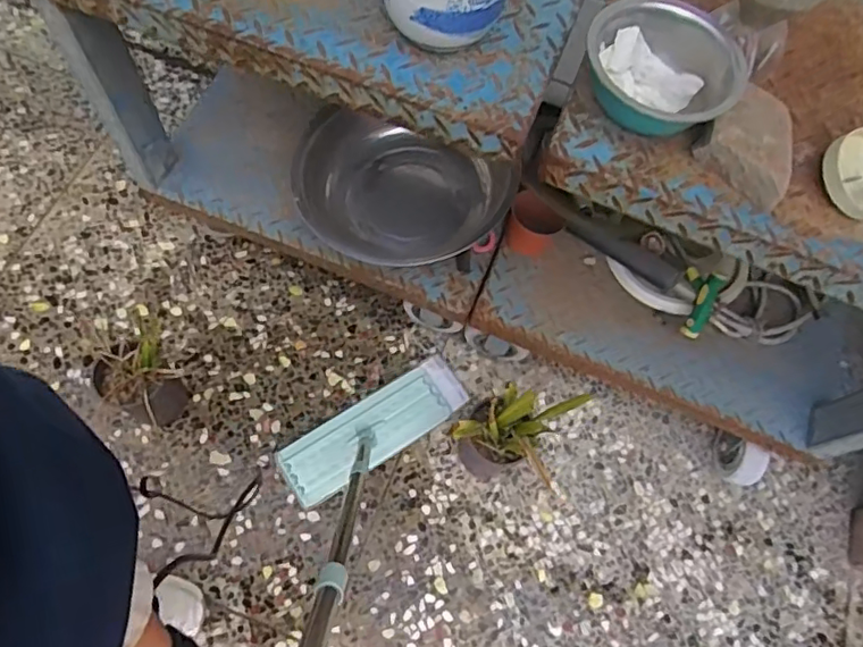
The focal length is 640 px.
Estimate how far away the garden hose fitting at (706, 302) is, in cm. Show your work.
Endpoints: (712, 273), (689, 339)
Real span ≈ 12.0 cm
Span in the image = √((712 − 689)² + (339 − 273)²) = 70 px
Depth = focal length × real span / span in the image = 640 × 12.0 / 70 = 109.7 cm
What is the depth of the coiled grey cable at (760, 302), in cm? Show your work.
Endpoints: (731, 281), (817, 316)
Real span ≈ 16.9 cm
Span in the image = √((817 − 731)² + (316 − 281)²) = 93 px
Depth = focal length × real span / span in the image = 640 × 16.9 / 93 = 116.3 cm
